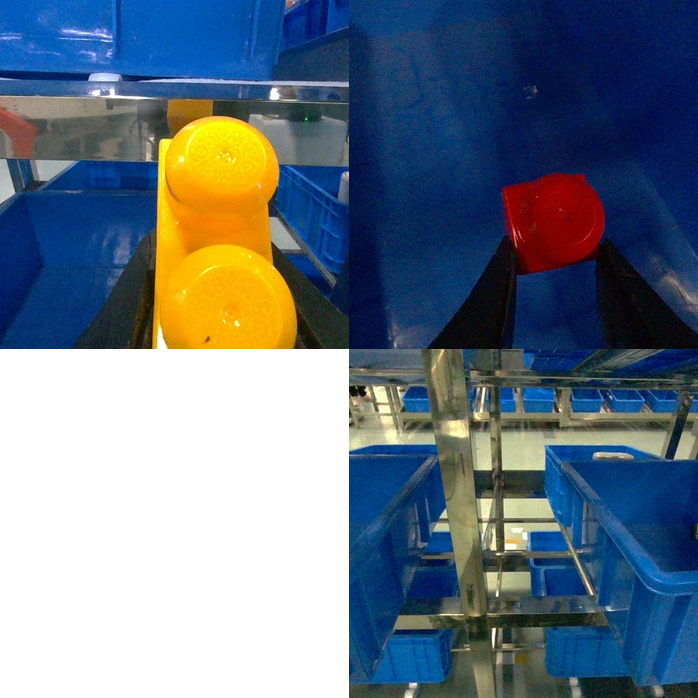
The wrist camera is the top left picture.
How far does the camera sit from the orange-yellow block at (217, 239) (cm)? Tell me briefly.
The orange-yellow block at (217, 239) has a depth from the camera of 7.3 cm.

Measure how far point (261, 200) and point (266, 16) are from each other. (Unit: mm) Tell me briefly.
The distance from point (261, 200) to point (266, 16) is 214 mm.

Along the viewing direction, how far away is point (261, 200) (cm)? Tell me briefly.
In this image, the depth of point (261, 200) is roughly 6.6 cm.

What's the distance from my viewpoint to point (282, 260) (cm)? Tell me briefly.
In camera coordinates, point (282, 260) has a depth of 7.4 cm.

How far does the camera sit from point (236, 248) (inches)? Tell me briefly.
The camera is separated from point (236, 248) by 2.5 in.

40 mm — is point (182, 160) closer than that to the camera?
Nope

